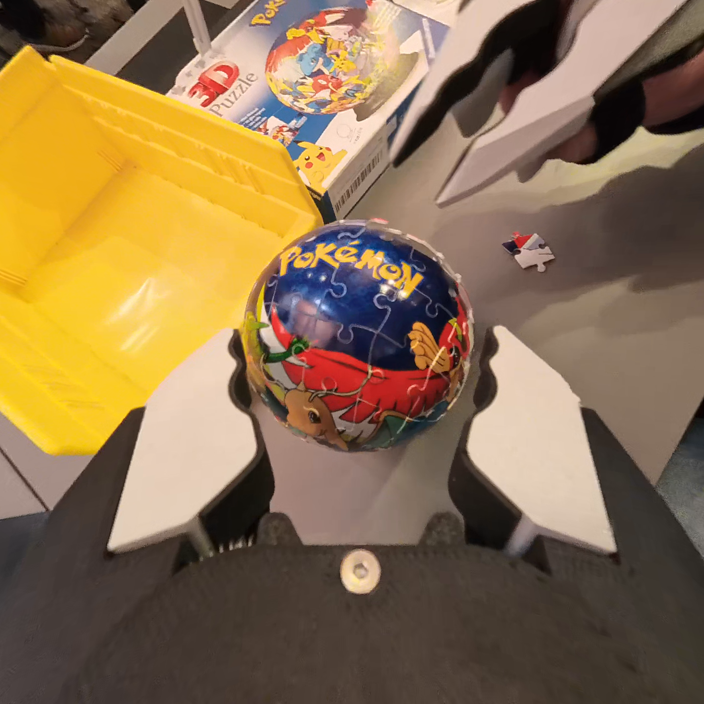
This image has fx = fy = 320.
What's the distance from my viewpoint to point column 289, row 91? It's 27.8 centimetres away.
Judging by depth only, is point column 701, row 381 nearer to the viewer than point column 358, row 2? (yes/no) yes
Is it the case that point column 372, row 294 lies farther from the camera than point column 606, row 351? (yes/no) no
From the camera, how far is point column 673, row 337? Depth: 21.9 centimetres.
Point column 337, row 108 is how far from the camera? The camera is 26.7 centimetres from point column 337, row 108.
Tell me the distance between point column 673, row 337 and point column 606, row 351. Estimated: 4.5 centimetres.
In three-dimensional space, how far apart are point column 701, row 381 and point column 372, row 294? Roughly 24.9 centimetres.
